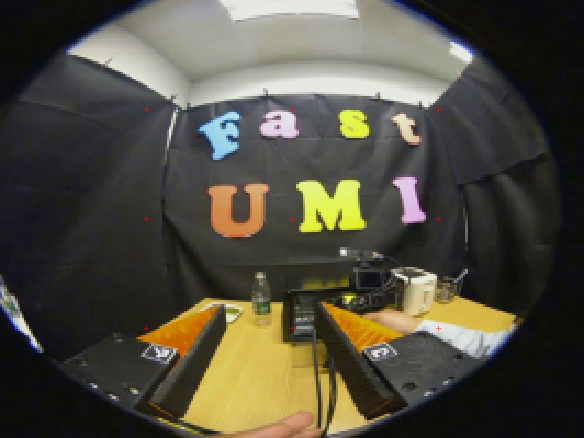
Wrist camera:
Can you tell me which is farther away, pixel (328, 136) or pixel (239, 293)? Pixel (328, 136)
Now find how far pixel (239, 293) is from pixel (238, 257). Approx. 8.0 in
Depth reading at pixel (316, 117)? Approx. 39.2 in
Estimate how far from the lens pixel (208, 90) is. Approx. 54.6 in
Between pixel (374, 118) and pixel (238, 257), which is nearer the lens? Pixel (238, 257)
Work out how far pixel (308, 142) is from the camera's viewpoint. Approx. 38.4 in
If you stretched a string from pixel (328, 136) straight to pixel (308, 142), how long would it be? Approx. 5.0 in
